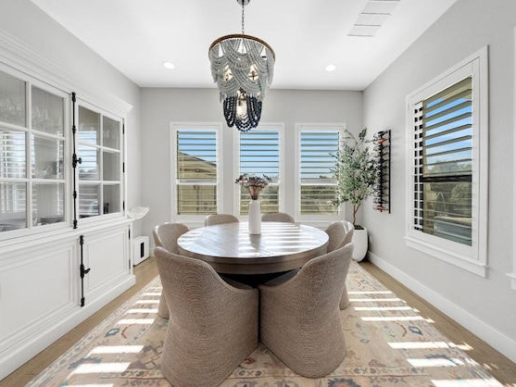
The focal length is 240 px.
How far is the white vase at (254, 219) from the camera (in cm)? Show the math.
Endpoints: (254, 199), (254, 234)
True size ~ 31.9 cm
Size in the image = 234 - 199 = 35 px
Depth = focal length * true size / size in the image = 240 * 31.9 / 35 = 218.7 cm
